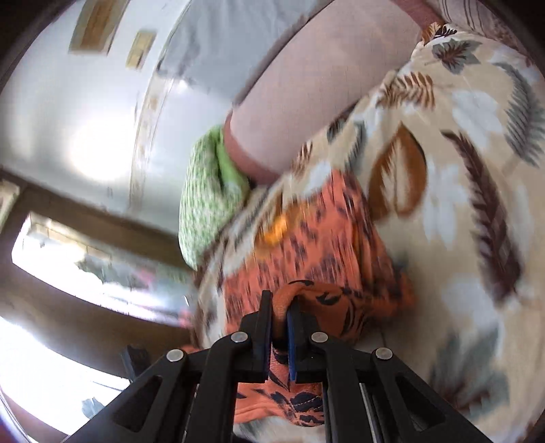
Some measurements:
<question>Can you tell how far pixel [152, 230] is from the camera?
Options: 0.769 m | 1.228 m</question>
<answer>1.228 m</answer>
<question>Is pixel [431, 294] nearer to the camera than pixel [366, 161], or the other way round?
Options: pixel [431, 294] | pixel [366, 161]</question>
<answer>pixel [431, 294]</answer>
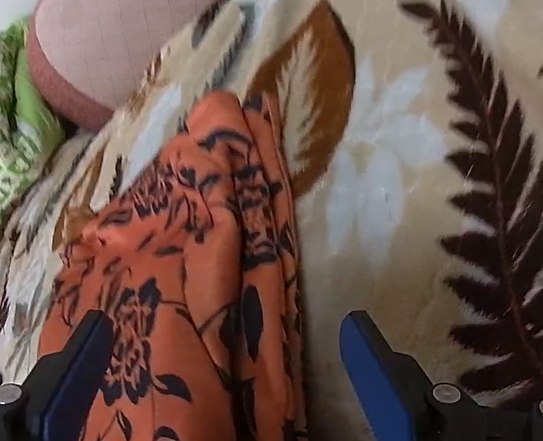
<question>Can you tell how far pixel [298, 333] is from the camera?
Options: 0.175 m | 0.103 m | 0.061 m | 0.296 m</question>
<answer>0.175 m</answer>
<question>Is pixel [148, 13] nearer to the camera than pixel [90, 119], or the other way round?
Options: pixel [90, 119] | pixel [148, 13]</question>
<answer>pixel [148, 13]</answer>
